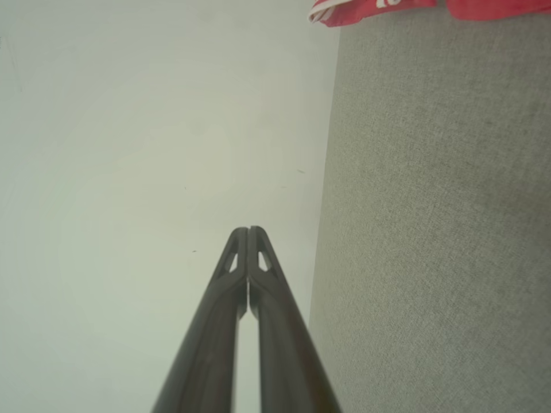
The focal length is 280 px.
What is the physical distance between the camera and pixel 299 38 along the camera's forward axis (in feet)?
1.58

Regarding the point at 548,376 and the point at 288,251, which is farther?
the point at 288,251

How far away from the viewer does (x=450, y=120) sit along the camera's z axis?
18.6 centimetres

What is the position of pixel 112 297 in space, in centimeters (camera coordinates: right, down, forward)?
(-36.2, 20.1, 59.2)

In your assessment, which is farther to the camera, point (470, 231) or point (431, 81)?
point (431, 81)

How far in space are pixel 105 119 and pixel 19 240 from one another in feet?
1.04

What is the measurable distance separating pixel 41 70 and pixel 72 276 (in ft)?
1.30

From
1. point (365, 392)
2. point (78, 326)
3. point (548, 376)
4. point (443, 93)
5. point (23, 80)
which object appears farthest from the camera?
point (78, 326)

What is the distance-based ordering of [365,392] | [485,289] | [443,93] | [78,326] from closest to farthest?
[485,289], [443,93], [365,392], [78,326]

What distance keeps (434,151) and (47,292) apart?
2.461 ft

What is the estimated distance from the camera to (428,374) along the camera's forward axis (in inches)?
7.75

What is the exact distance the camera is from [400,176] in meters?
0.24

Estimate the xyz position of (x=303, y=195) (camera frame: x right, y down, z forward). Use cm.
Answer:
(5.6, -2.3, 57.9)

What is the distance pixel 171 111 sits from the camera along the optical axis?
1.650ft

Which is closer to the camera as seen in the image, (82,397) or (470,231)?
(470,231)

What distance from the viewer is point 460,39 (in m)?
0.18

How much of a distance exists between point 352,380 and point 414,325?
0.17 meters

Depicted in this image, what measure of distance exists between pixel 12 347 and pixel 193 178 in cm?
61.1

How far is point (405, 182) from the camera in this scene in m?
0.23

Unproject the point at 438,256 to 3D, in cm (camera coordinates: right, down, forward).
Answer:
(11.0, 3.4, 19.3)

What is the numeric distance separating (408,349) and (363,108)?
0.24 m

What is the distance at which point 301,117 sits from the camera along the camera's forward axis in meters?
0.53

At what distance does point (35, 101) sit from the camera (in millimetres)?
457
